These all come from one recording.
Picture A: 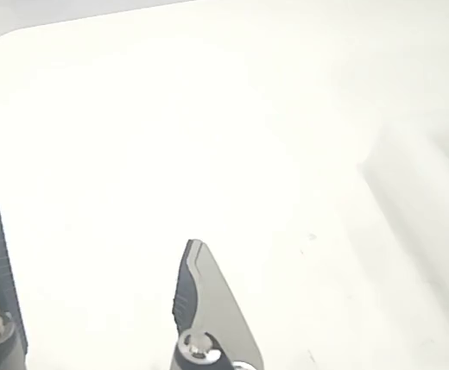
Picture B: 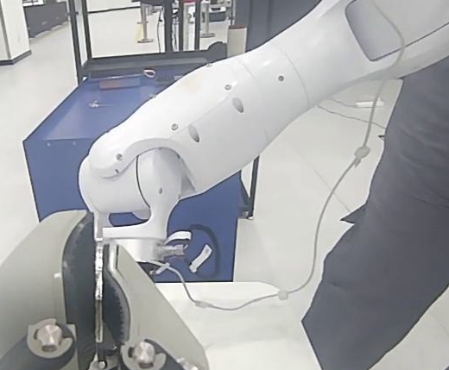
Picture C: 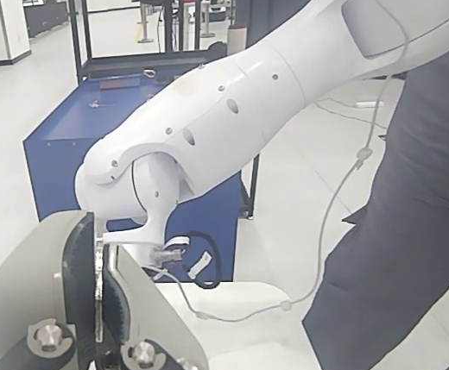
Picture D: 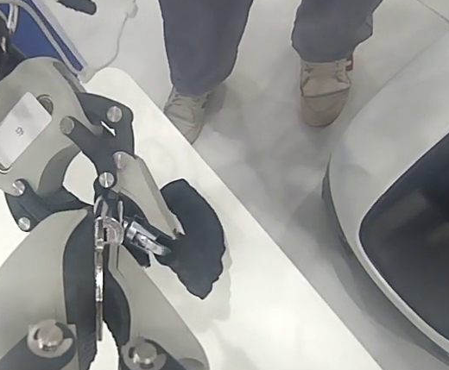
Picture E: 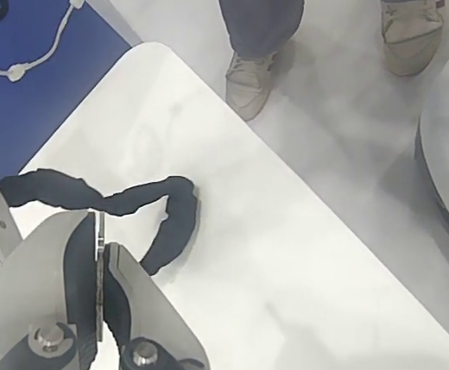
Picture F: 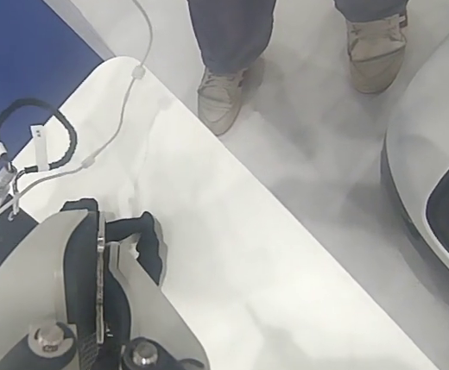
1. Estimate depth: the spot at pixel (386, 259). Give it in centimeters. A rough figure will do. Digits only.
97
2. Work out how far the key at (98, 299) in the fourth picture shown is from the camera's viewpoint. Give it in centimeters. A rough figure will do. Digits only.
11
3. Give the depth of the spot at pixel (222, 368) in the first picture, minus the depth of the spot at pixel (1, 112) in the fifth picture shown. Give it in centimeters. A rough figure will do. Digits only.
-59
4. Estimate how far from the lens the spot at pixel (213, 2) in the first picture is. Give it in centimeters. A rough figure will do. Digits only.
53
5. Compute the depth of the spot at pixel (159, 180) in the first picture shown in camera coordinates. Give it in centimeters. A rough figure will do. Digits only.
35
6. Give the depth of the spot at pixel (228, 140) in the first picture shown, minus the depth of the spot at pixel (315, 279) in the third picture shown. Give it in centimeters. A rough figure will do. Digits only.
-135
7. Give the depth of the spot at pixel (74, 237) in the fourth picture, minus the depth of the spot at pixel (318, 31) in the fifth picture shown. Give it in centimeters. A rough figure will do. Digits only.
-107
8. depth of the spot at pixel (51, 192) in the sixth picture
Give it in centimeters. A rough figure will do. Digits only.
47
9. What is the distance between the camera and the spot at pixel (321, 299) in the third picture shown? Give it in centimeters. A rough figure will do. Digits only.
96
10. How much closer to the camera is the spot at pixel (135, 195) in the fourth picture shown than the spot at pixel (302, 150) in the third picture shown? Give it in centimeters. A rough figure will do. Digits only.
280
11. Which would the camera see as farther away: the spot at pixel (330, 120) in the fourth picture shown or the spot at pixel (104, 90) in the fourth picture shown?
spot at pixel (330, 120) in the fourth picture shown
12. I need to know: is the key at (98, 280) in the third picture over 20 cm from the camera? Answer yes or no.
no
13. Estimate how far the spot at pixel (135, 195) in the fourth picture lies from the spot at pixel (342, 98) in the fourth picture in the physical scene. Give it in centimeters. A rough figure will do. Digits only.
102
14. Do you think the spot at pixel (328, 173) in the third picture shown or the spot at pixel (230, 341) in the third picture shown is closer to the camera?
spot at pixel (230, 341) in the third picture shown
